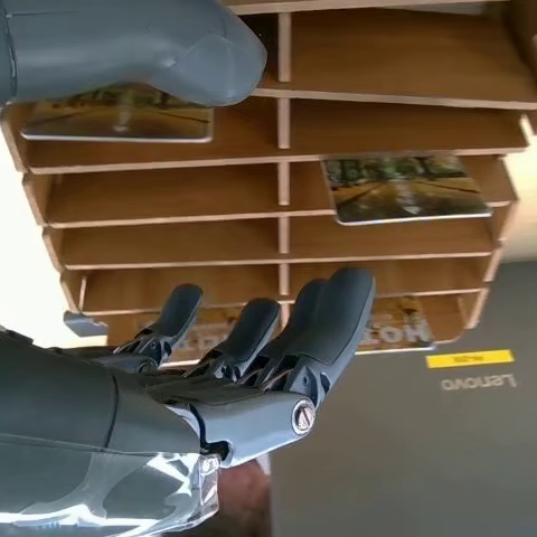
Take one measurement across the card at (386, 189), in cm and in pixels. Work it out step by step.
Real size ~ 5.5 cm
Edges: (330, 193), (478, 184)
Size in pixels = sqrt((478 - 330)**2 + (193 - 184)**2) = 148 px
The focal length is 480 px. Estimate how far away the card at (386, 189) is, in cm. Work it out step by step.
Depth = focal length * real size / size in pixels = 480 * 5.5 / 148 = 17.8 cm
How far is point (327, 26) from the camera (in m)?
0.188
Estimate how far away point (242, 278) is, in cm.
24.1
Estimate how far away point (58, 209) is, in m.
0.201
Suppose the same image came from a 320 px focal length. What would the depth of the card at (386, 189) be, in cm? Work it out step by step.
Depth = focal length * real size / size in pixels = 320 * 5.5 / 148 = 11.9 cm
